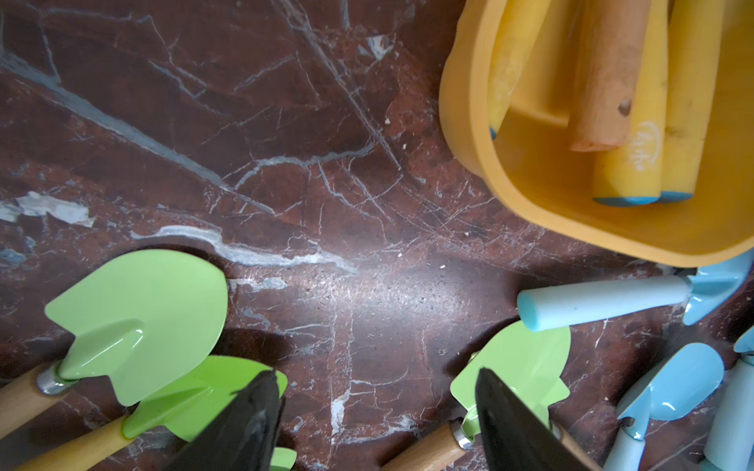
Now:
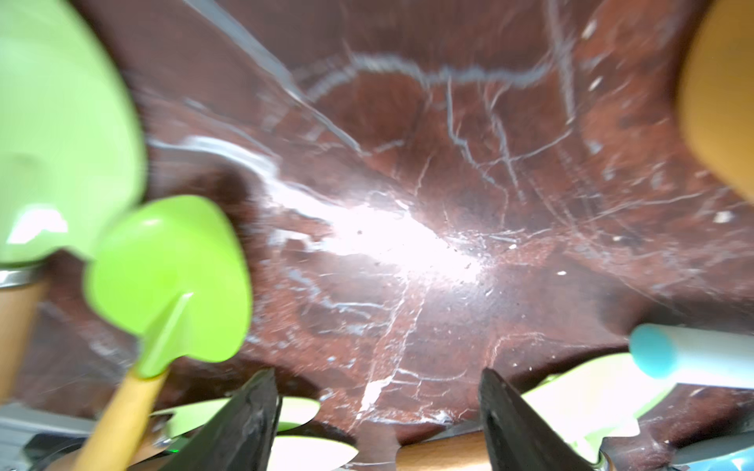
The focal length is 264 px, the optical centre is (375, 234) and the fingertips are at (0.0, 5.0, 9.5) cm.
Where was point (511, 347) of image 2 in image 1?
[433, 337]
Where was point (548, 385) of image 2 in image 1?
[473, 363]
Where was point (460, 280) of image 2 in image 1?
[372, 289]
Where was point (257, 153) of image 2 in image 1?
[206, 228]
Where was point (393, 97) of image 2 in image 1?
[287, 177]
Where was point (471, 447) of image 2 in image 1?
[433, 442]
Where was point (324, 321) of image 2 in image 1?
[279, 348]
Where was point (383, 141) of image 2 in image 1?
[289, 204]
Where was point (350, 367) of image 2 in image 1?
[312, 389]
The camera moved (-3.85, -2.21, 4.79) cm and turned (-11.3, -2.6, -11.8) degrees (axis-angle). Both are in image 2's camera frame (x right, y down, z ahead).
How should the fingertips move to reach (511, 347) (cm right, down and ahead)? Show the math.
In image 1: (433, 337)
Lens distortion: small
Corrected for the turn = (433, 337) rotated by (11.3, 2.6, 11.8) degrees = (426, 292)
Parallax in x = 426 - 511 = -85 px
Pixels from centre = 426 - 375 = 51 px
Depth = (focal length * move right - pixels from centre * move ahead) / parallax = (264 * (-3.85) - 51 * 4.79) / (-85) = (-1016.4 - 244.29) / (-85) = -1260.69 / (-85) = 14.8 cm
Right of the camera ≈ 7.6 cm
Down from the camera ≈ 6.0 cm
Offset = (right, down, depth) - fingertips = (7.6, 6.0, 14.8) - (0.0, 5.0, 9.5) = (7.6, 1.0, 5.3) cm
Between the fingers? no
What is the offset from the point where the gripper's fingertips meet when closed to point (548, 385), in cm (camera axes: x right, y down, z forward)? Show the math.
In image 1: (473, 363)
Lens distortion: small
Corrected for the turn = (473, 363) rotated by (11.3, 2.6, 11.8) degrees = (457, 322)
Parallax in x = 457 - 548 = -91 px
Pixels from centre = 457 - 375 = 82 px
Depth = (focal length * move right - pixels from centre * move ahead) / parallax = (264 * (-3.85) - 82 * 4.79) / (-91) = (-1016.4 - 392.78) / (-91) = -1409.18 / (-91) = 15.5 cm
Right of the camera ≈ 10.2 cm
Down from the camera ≈ 8.3 cm
Offset = (right, down, depth) - fingertips = (10.2, 8.3, 15.5) - (0.0, 5.0, 9.5) = (10.2, 3.3, 6.0) cm
Between the fingers? no
